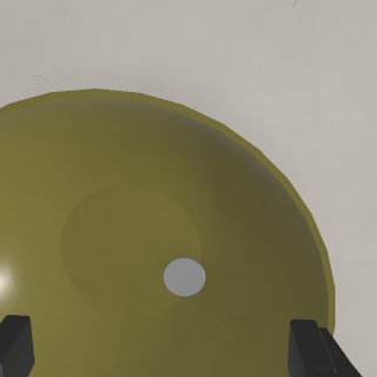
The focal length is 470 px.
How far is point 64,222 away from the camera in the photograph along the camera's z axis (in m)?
0.262

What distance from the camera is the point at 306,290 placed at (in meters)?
0.215

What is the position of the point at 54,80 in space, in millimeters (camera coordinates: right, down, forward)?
(-70, -57, 244)

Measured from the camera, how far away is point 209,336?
0.871 ft

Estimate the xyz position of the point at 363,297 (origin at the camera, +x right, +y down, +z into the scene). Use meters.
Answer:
(0.100, 0.062, 0.272)

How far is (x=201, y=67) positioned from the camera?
0.239 metres

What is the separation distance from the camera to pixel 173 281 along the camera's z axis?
0.266 metres

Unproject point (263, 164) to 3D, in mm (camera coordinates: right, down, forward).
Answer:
(29, -9, 181)

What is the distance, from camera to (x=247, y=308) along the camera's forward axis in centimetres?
25.3

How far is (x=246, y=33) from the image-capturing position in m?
0.233

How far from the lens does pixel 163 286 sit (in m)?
0.271

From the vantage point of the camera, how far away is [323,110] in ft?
0.795
